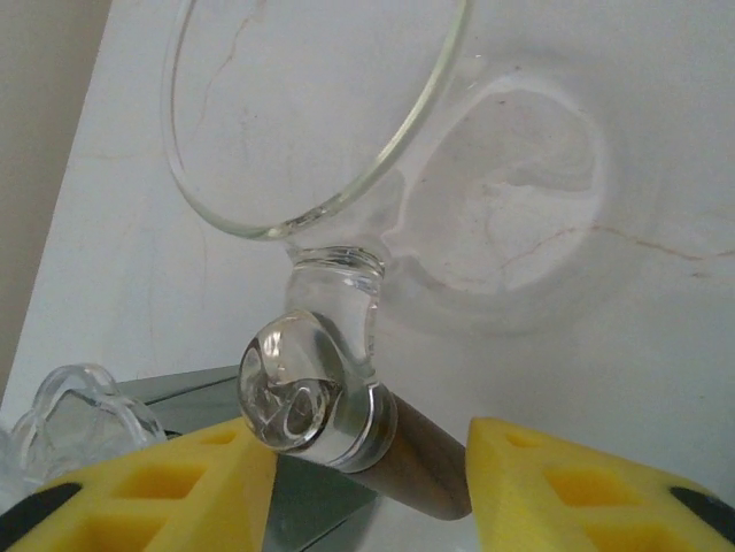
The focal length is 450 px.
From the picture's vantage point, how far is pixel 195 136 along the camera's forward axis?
11.12 inches

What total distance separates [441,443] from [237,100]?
0.229 meters

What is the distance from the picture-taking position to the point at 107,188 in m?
0.344

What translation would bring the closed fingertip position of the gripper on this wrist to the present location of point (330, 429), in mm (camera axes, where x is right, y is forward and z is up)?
(-7, -22, 9)

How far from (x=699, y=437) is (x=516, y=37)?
0.484 ft

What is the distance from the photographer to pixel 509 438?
0.079 meters

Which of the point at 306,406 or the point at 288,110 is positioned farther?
the point at 288,110

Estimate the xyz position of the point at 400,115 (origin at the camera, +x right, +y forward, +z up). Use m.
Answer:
(0.015, 0.196, 0.070)

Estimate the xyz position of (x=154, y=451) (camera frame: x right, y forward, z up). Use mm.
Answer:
(-35, 73, -29)

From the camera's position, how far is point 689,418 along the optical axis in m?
0.129

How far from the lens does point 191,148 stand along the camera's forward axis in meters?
0.284

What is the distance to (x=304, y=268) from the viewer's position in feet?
0.279

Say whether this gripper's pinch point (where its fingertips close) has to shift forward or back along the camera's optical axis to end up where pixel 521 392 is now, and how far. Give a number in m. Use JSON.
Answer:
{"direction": "forward", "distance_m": 0.062}

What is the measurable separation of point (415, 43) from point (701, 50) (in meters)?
0.105

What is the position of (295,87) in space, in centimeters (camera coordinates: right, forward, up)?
(-3.6, 23.5, 9.8)

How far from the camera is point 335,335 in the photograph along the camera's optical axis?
77 millimetres

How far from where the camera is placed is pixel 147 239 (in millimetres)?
304

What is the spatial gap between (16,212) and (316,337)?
0.501 meters

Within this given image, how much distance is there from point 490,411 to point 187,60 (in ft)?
0.936

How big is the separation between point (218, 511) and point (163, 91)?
0.315 m

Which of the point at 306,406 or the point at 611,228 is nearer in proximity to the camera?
the point at 306,406

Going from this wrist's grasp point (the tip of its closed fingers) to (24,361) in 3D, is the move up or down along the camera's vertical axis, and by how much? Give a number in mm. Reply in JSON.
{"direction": "down", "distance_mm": 44}

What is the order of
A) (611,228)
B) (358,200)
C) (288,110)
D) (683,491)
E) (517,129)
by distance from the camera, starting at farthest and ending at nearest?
(288,110) → (358,200) → (517,129) → (611,228) → (683,491)

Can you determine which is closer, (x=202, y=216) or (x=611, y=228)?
(x=611, y=228)

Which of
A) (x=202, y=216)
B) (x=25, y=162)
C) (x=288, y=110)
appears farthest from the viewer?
(x=25, y=162)

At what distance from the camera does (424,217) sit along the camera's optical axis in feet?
0.605

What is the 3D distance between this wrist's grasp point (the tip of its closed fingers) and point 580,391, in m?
0.086
